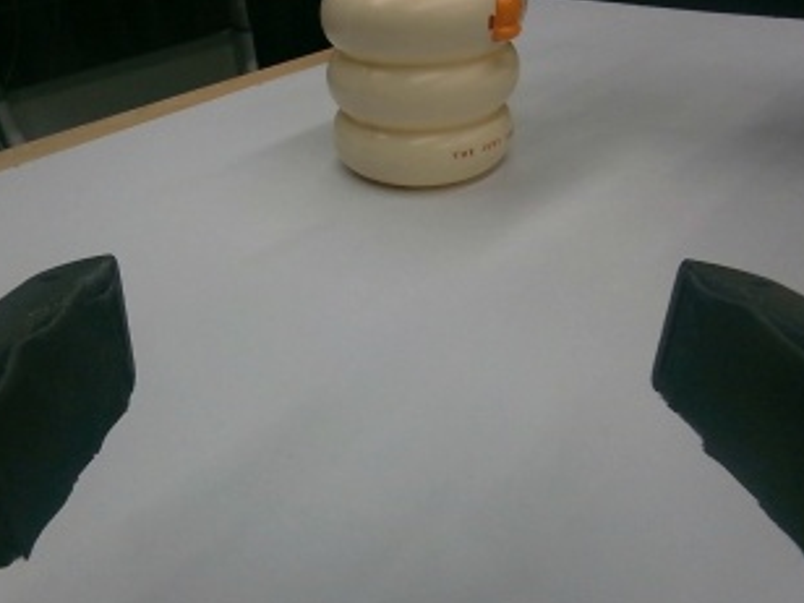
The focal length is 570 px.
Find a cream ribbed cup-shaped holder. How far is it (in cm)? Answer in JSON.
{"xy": [424, 63], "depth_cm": 27.1}
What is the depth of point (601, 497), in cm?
16.2
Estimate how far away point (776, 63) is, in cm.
44.5
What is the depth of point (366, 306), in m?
0.237
